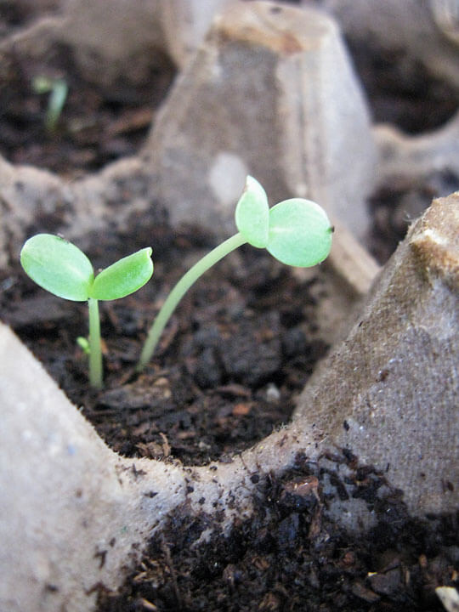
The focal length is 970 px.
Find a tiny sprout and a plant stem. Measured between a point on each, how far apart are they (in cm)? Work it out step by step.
Tiny sprout: at (257, 230), depth ≈ 13.0 cm
Plant stem: at (182, 291), depth ≈ 14.4 cm
Gap in the image plane ≈ 1.3 cm
Depth gap = 14.4 - 13.0 = 1.4 cm
Straight-line distance = sqrt(gap in the image plane^2 + depth gap^2) = sqrt(1.3^2 + 1.4^2) = 1.9 cm
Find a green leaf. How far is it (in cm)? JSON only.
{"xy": [253, 214], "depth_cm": 12.8}
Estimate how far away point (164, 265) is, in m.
0.184
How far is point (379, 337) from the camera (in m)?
0.129
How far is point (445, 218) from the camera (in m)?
0.127
